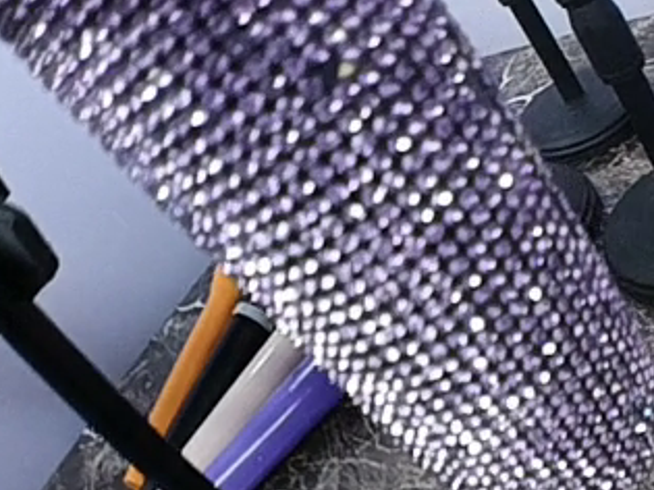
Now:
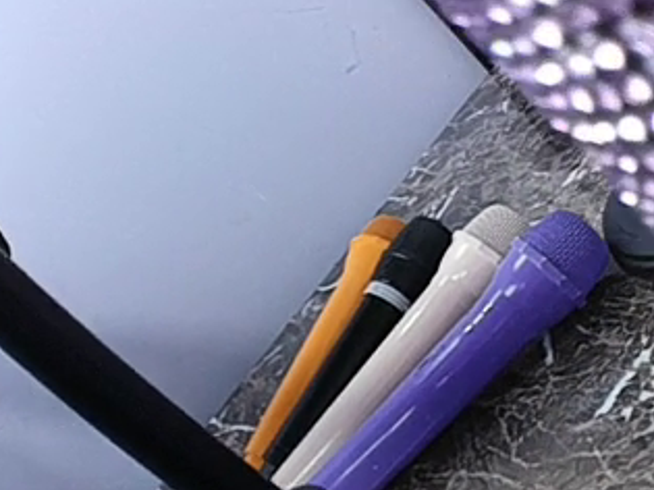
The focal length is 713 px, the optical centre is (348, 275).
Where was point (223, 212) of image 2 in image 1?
[89, 237]
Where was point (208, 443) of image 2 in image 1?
moved
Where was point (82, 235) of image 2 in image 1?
out of view
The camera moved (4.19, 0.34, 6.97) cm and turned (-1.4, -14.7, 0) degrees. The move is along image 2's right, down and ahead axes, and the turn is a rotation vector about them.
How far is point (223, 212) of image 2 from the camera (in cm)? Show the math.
Same point in image 1: (89, 237)
Lens distortion: too large to triangulate
Estimated depth ≈ 70.5 cm
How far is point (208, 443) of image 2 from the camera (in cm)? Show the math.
Same point in image 1: it moved, so can't triangulate
Estimated depth ≈ 9.9 cm
